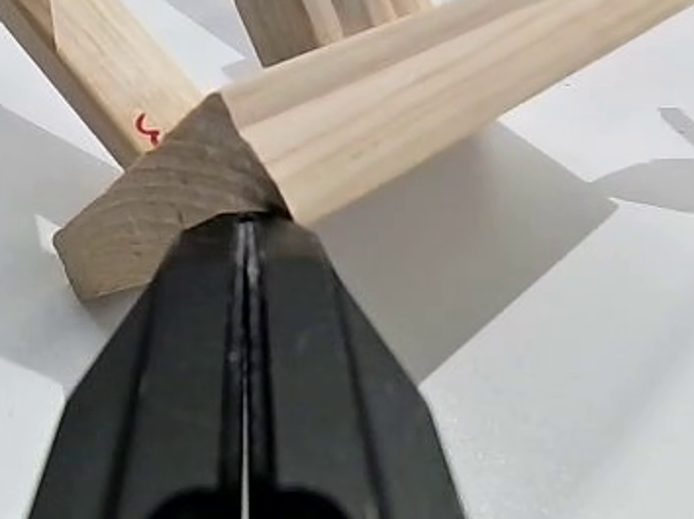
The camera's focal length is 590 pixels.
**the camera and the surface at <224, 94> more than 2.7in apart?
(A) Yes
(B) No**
(A)

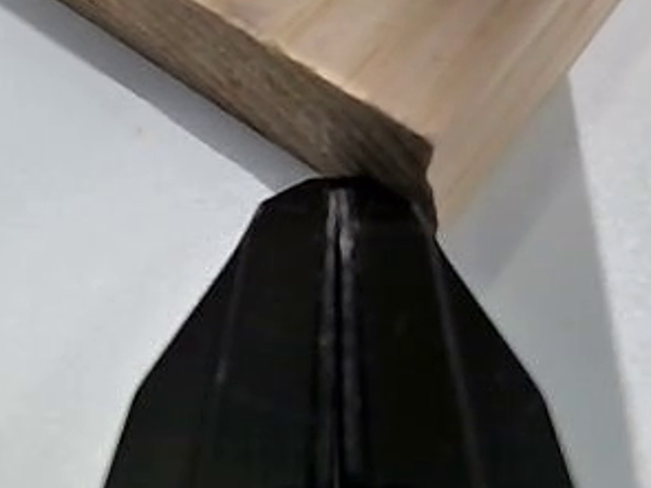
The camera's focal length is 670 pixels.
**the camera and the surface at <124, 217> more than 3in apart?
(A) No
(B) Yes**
(B)

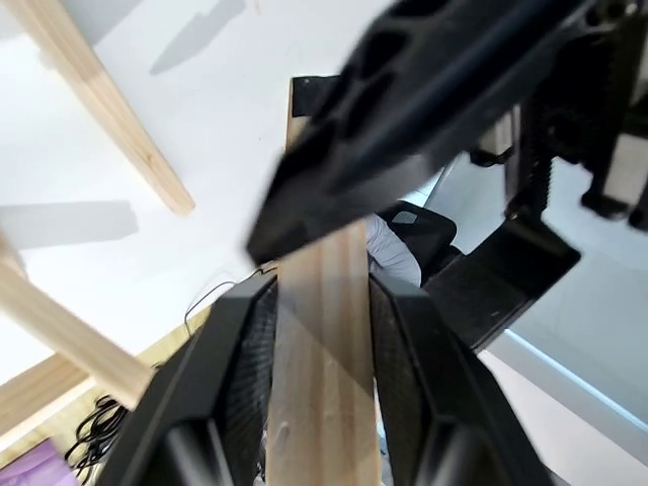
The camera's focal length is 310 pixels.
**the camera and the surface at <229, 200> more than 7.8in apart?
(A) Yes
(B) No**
(A)

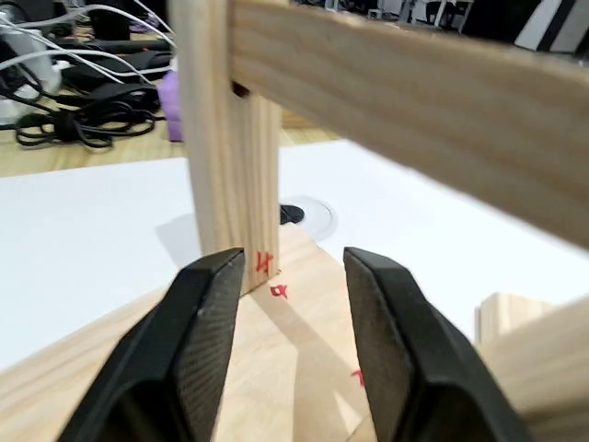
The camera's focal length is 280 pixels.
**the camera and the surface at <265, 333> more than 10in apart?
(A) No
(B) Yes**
(A)

